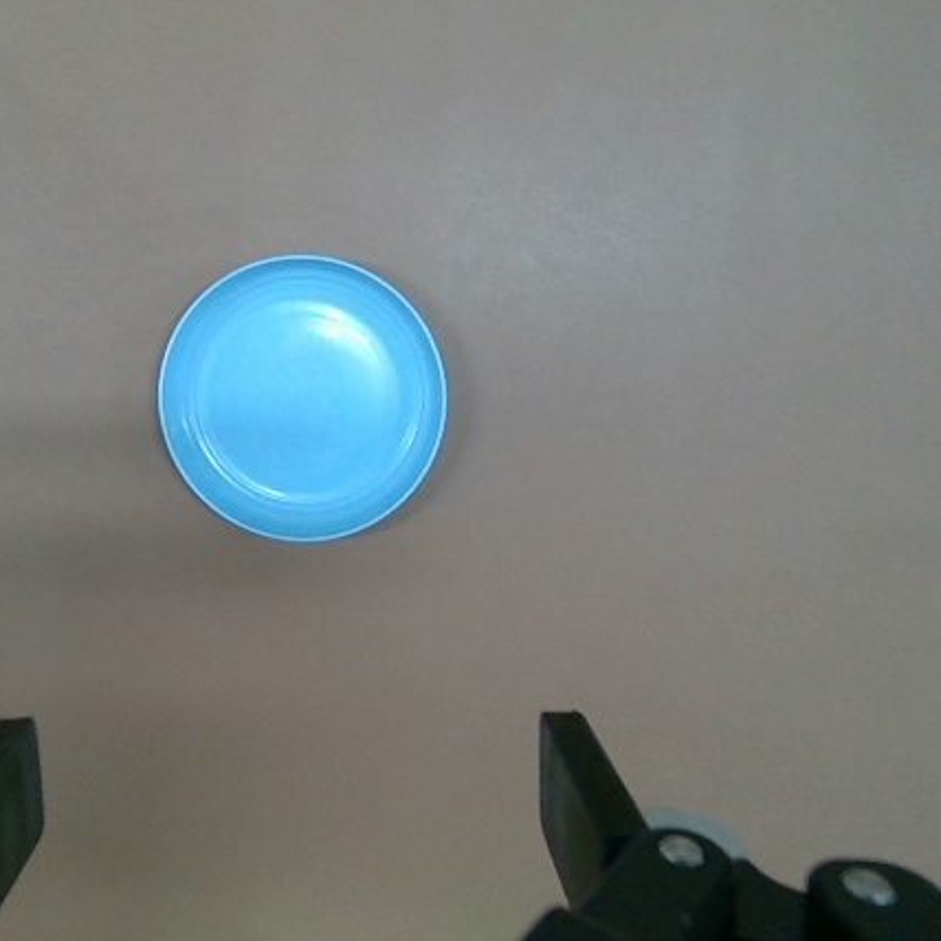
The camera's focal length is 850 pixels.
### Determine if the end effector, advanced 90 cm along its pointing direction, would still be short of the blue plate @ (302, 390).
no

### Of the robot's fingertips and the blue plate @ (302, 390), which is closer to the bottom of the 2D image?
the robot's fingertips

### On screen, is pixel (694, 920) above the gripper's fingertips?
no

